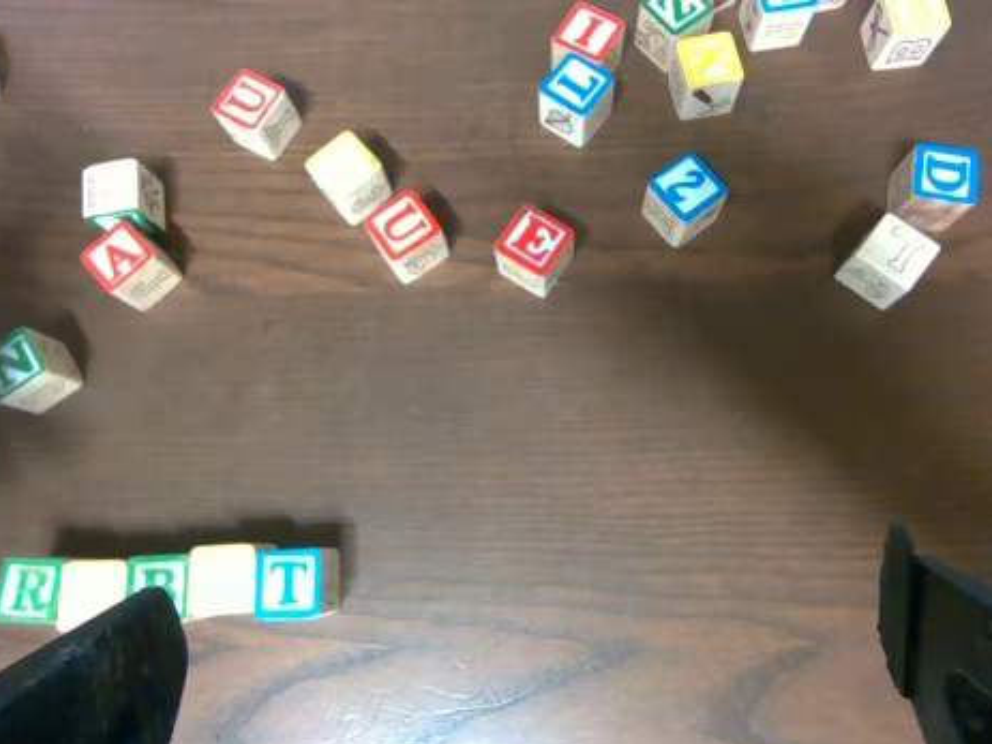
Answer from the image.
Operator: How far does the hand have to reach forward to get level with the yellow-topped cube at [346, 172]?
Robot: 29.8 cm.
Operator: For a straight-on approach to the shell-sided cube at [937, 179], what lateral and vertical repositioning does the gripper need first?
Robot: 20.5 cm right, 2.1 cm up.
Operator: Does the robot need to move its hand up or down, as its camera sees things, to point at the yellow-topped cube at [346, 172]?
Robot: Up.
